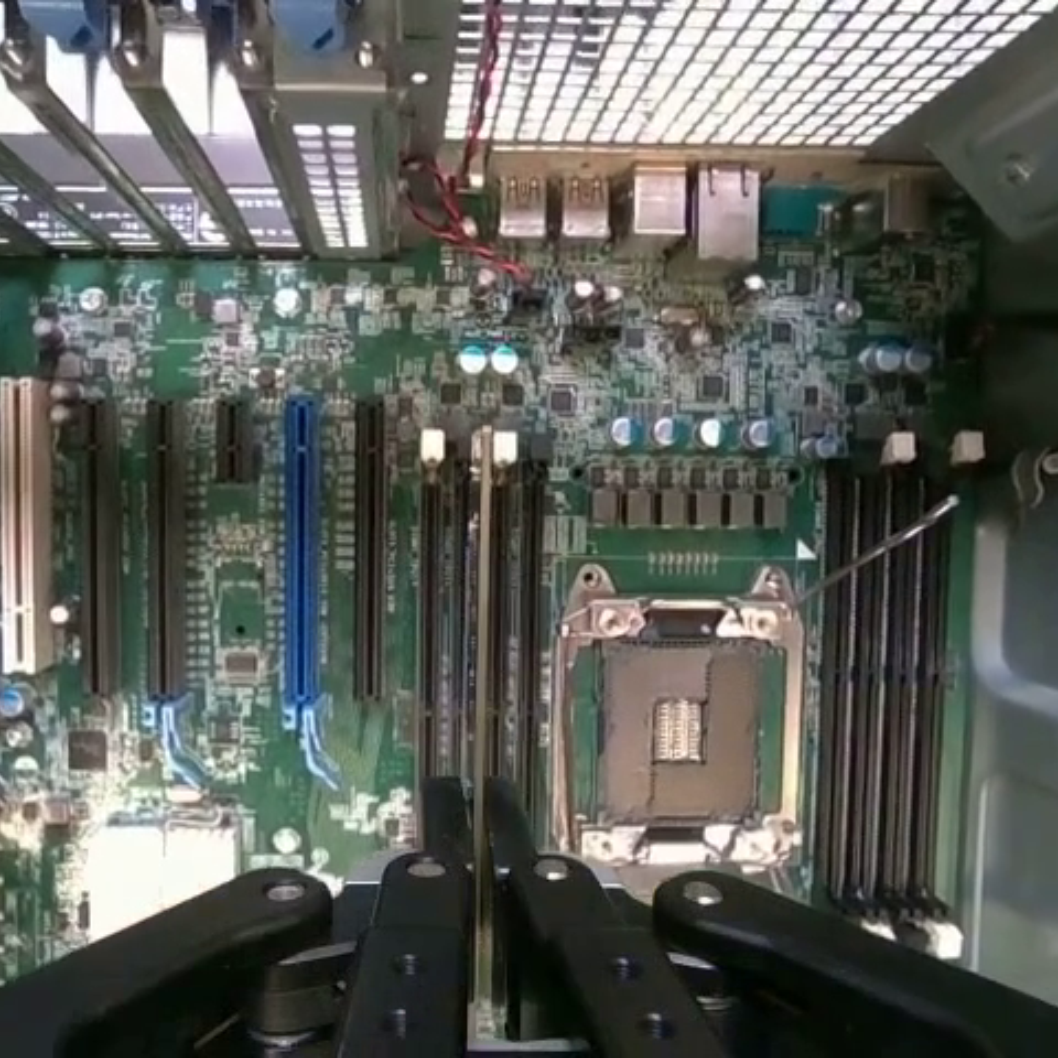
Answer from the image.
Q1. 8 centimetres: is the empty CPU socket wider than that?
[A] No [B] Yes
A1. [A] No

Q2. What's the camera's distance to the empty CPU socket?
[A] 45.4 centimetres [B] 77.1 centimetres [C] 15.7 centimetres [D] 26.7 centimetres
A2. [D] 26.7 centimetres

